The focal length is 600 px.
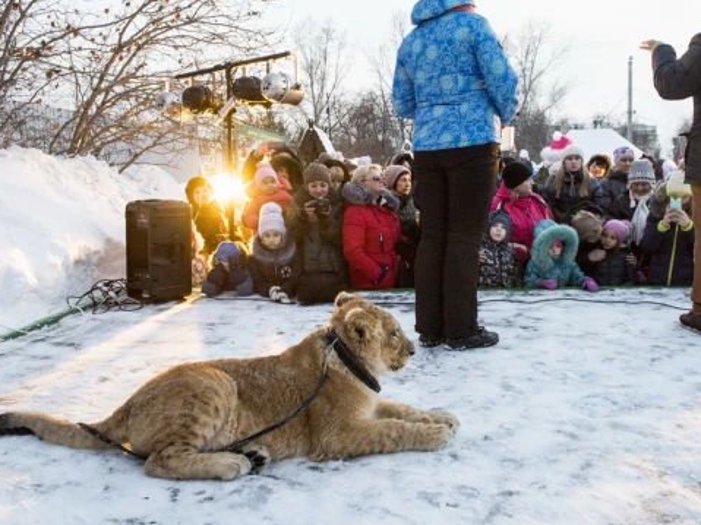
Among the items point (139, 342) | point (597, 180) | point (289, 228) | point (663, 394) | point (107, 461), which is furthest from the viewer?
point (597, 180)

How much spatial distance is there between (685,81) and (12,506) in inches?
179

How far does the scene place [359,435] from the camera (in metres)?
2.62

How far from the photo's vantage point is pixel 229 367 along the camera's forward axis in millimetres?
2777

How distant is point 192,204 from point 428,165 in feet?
15.3

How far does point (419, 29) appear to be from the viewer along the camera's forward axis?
13.7ft

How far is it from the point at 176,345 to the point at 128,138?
621cm

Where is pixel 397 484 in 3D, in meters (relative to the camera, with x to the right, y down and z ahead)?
(0.18, 0.87, 2.34)

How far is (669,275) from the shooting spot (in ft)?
20.7

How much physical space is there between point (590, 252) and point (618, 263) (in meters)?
0.32

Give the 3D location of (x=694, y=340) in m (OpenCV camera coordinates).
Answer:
(2.50, 0.57, 4.20)

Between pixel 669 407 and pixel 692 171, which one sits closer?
pixel 669 407

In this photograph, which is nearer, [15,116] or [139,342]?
[139,342]

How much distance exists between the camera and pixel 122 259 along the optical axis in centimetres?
749

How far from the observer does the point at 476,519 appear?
80.6 inches

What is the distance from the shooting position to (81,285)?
21.8 ft

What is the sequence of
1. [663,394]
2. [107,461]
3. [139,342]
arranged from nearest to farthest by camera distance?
[107,461] < [663,394] < [139,342]

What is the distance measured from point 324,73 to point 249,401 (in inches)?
1320

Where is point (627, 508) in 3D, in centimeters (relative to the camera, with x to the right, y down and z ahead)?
(98, 87, 206)

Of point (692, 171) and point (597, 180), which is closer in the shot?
point (692, 171)

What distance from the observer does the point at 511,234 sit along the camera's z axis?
21.8 ft

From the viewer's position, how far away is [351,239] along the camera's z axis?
250 inches

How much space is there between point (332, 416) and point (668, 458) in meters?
1.43
